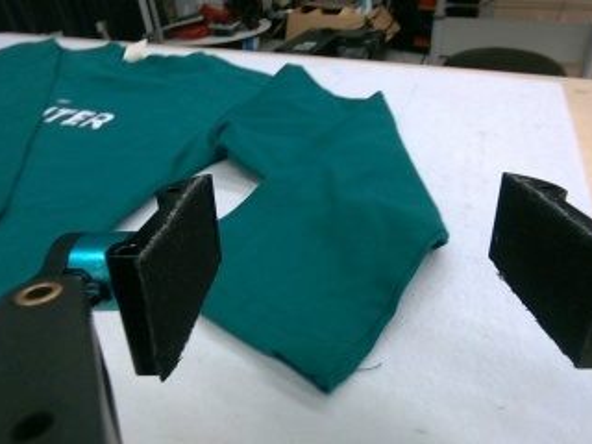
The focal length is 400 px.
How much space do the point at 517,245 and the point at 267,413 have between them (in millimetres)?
93

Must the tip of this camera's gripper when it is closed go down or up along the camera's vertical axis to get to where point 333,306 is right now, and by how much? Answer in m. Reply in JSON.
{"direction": "down", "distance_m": 0.028}

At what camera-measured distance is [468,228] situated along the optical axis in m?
0.199

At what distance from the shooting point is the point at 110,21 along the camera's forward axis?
79.05 inches

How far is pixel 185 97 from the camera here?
0.360 m

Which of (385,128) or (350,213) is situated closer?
(350,213)

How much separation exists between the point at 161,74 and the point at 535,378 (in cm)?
40.5

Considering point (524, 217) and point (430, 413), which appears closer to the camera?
point (524, 217)

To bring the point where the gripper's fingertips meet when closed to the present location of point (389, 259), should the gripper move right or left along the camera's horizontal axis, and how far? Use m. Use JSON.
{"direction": "right", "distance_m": 0.023}

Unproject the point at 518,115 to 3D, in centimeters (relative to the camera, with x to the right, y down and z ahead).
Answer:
(17.4, -8.3, 30.2)

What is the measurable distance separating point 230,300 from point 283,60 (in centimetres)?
34.8

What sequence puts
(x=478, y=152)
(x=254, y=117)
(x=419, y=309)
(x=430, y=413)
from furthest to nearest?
(x=254, y=117)
(x=478, y=152)
(x=419, y=309)
(x=430, y=413)

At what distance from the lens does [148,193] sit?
236 millimetres

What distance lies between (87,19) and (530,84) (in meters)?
2.097

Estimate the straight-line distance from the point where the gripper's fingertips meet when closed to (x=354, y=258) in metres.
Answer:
0.067

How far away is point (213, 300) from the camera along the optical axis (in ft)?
0.562

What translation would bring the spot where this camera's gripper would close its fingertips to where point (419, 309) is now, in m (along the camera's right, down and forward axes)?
(0.034, 0.030, 0.050)

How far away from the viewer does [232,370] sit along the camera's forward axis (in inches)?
5.75

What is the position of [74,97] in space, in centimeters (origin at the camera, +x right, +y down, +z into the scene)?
(-19.7, -11.2, 37.2)

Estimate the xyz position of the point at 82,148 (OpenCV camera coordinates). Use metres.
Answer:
(-0.148, -0.051, 0.289)

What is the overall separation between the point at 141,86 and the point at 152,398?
318mm

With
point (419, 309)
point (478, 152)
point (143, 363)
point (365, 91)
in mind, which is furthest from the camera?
point (365, 91)

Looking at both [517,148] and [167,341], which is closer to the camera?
[167,341]

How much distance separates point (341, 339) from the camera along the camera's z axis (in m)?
0.148

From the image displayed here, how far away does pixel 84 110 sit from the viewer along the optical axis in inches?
13.69

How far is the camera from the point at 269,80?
388 millimetres

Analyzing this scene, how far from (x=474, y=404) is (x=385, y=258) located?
63 mm
